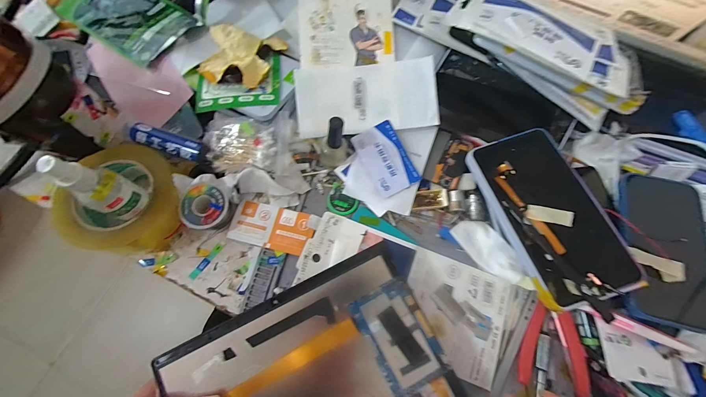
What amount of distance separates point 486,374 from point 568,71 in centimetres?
32.7

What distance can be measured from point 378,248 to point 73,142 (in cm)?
33.6

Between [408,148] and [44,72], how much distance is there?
369 millimetres

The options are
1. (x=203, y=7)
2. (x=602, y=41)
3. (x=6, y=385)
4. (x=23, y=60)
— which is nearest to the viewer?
(x=23, y=60)

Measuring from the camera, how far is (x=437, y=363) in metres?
0.267

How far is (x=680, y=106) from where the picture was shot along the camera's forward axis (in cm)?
40.4

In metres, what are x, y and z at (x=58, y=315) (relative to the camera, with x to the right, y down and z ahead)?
(-1.065, 0.423, 1.076)

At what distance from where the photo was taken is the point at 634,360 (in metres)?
0.303

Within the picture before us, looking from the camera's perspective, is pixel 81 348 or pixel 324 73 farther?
pixel 81 348

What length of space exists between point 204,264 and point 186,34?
0.288m

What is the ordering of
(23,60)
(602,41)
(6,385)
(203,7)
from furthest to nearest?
(6,385), (203,7), (602,41), (23,60)

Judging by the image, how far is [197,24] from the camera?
386 millimetres

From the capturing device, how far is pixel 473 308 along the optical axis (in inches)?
12.87

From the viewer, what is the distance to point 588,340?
0.318 m

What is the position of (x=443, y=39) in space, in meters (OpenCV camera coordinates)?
(0.112, -0.198, 0.371)

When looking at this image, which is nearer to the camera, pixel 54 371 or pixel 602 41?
pixel 602 41

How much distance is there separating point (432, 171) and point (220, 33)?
12.47 inches

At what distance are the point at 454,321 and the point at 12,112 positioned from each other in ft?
1.527

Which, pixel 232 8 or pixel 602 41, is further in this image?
pixel 232 8

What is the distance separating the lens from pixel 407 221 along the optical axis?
36.7cm

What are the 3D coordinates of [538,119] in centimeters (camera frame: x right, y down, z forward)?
(25.0, -10.7, 40.1)

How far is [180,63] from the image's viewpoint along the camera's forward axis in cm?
36.6

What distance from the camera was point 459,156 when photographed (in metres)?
0.373
